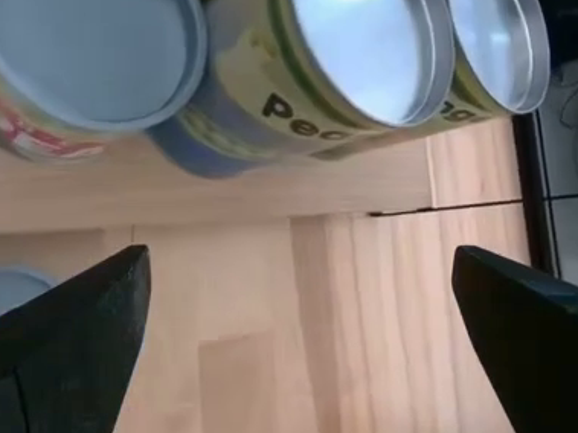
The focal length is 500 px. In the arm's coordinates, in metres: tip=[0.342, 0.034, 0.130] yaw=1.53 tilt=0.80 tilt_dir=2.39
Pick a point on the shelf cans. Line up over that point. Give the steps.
Shelf cans: at (366, 14)
Spot straight below the gripper: (110, 273)
Offset right in the image ≈ 0.027 m
Offset up in the image ≈ 0.072 m
Image right, in the arm's axes = (cos(yaw), sin(yaw)) = (cos(1.53), sin(1.53)) = (0.041, 0.999)
Image up, in the arm's axes = (-sin(yaw), cos(yaw)) = (-0.999, 0.041)
Move = offset right * image right + offset up * image up = 0.027 * (0.041, 0.999) + 0.072 * (-0.999, 0.041) = (-0.071, 0.030) m
Goal = tip + move = (0.342, 0.034) + (-0.071, 0.030) = (0.271, 0.064) m
Length of the move = sqrt((-0.071)^2 + 0.030^2) = 0.077 m
Lined up to begin with (within 0.02 m)? 0.077 >= 0.02, so no
